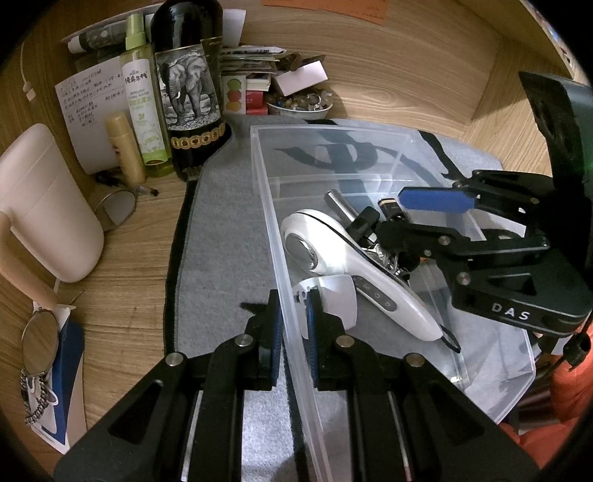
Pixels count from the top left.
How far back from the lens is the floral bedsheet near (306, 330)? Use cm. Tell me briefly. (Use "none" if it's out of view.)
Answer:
none
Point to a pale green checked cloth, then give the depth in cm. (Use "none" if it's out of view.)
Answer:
none
